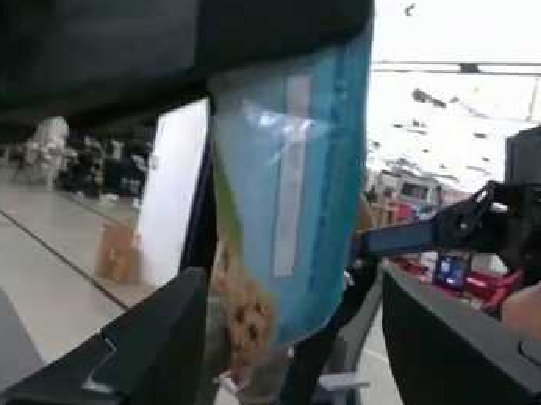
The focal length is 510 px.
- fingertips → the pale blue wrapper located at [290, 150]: 3.0 centimetres
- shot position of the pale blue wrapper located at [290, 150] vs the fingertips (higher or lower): higher
